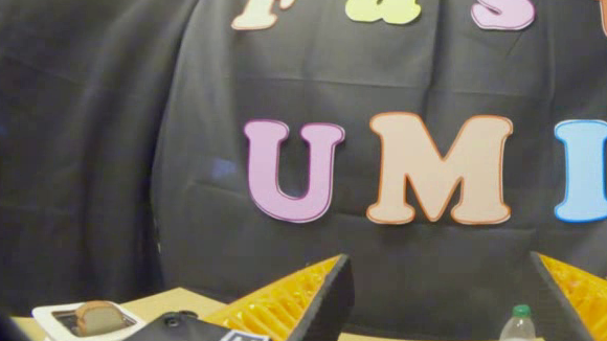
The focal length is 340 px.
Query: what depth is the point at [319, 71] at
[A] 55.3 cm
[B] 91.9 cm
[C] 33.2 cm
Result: B
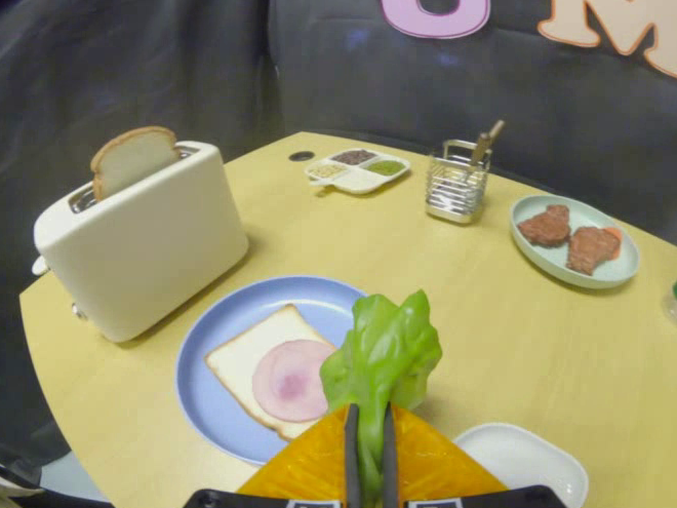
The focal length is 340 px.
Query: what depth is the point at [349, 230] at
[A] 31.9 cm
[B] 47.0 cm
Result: B
